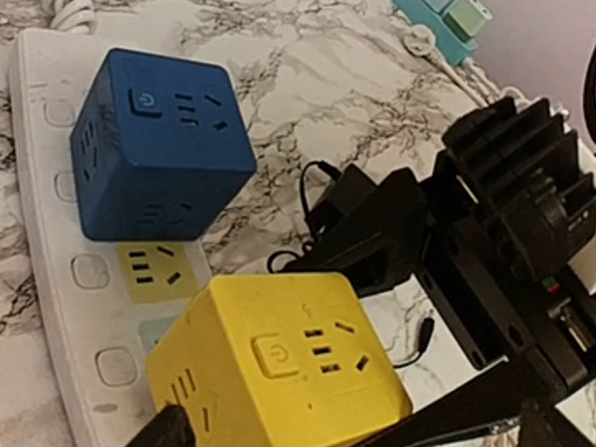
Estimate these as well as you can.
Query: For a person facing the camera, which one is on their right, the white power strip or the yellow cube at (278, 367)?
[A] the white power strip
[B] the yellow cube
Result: A
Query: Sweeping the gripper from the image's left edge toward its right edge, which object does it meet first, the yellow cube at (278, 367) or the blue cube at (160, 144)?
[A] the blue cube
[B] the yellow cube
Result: A
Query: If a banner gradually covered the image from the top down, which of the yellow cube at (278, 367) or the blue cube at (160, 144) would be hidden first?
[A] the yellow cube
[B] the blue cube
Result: B
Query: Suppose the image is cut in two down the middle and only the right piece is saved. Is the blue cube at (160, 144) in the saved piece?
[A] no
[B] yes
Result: A
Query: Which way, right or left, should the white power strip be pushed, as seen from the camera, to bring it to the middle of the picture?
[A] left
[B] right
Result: B
